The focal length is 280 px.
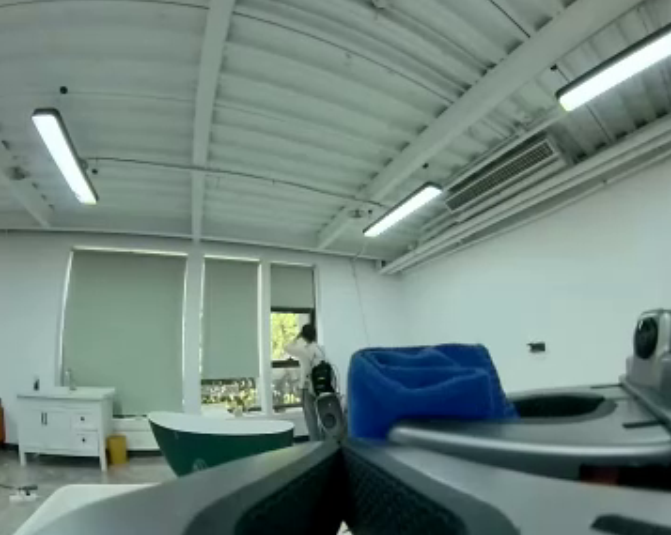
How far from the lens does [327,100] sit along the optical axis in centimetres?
202.7

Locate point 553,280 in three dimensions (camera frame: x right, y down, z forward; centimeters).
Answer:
(242.0, 9.2, 271.2)

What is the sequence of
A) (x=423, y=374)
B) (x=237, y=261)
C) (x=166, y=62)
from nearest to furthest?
(x=423, y=374) → (x=166, y=62) → (x=237, y=261)

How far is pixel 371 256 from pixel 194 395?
130.65 inches

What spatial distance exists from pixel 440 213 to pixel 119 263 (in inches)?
168.42

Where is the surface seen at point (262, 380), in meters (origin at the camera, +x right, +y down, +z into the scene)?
(-1.027, 1.555, 3.687)

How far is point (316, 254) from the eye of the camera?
4529 millimetres

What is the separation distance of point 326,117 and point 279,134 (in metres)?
0.428

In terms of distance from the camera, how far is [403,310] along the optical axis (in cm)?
488.1

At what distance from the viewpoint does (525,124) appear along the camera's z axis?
219.1 centimetres

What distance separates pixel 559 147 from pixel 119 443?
536.6 centimetres

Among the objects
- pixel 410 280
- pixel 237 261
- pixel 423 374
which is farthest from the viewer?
pixel 410 280

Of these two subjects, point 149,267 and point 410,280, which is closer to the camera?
point 149,267

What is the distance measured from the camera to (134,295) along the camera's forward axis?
10.507 ft

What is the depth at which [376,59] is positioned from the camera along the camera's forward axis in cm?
168.7

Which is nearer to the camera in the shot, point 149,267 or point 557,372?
point 557,372

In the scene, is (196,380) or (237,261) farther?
(237,261)

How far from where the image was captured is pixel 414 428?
0.096 metres

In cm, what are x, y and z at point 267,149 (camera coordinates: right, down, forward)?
(-60.8, -108.3, 249.3)

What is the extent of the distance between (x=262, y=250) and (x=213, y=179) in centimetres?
156.9

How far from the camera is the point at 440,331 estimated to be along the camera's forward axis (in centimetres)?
408.5

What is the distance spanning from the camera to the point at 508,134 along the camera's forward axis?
7.578 feet
